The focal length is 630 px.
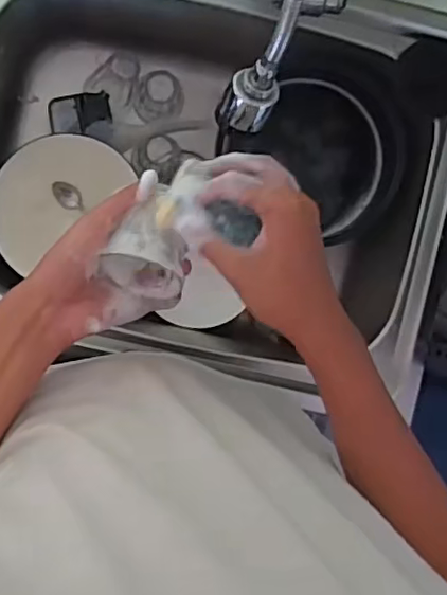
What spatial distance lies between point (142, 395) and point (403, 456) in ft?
0.597

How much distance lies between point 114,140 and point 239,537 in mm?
694

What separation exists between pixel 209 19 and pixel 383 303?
44.3 cm

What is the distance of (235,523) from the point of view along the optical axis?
0.325 meters

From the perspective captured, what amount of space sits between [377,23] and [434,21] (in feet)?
0.227

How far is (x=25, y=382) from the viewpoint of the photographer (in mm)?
460

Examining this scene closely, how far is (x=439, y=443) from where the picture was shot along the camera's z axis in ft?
3.100

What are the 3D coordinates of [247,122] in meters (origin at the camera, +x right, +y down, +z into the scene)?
(0.019, -0.153, 0.555)

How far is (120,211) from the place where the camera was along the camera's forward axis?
1.598ft

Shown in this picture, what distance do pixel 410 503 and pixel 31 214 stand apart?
57.7cm

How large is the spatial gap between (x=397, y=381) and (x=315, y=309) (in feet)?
1.180

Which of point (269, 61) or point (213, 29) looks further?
point (213, 29)

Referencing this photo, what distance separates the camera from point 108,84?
0.857m

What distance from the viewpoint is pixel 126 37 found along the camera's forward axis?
88.9cm

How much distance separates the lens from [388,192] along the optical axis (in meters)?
0.842

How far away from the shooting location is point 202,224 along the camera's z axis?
47.6cm

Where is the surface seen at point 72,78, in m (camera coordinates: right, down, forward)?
(-0.220, -0.318, 0.889)

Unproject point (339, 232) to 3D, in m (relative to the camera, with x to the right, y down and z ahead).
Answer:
(0.149, -0.086, 0.851)

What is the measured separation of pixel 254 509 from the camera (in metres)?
0.338
